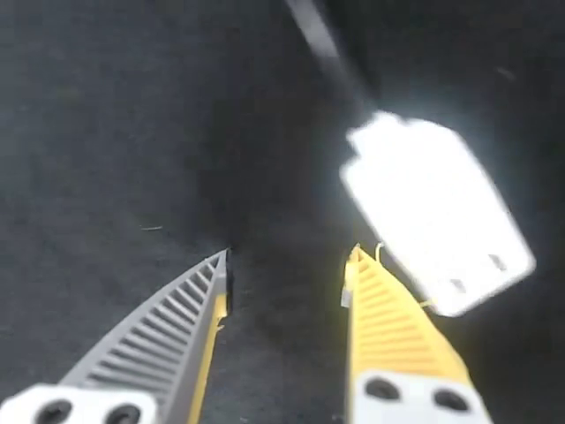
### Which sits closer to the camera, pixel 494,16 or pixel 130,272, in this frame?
pixel 494,16

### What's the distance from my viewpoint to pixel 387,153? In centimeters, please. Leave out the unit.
12.4

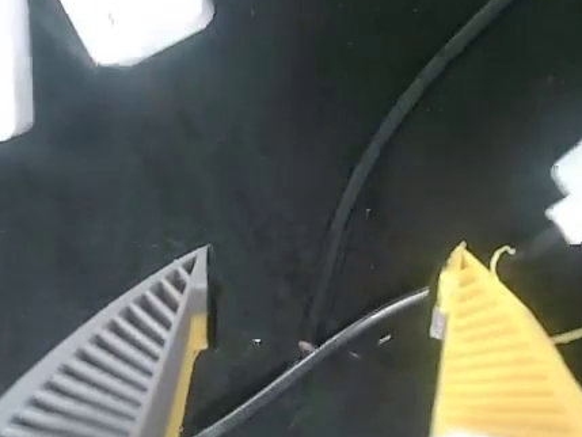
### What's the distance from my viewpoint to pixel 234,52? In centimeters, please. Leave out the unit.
16.3

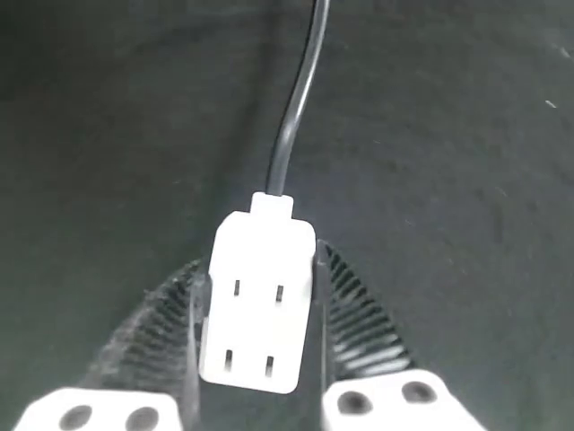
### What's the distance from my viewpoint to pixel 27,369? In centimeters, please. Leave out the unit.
13.5

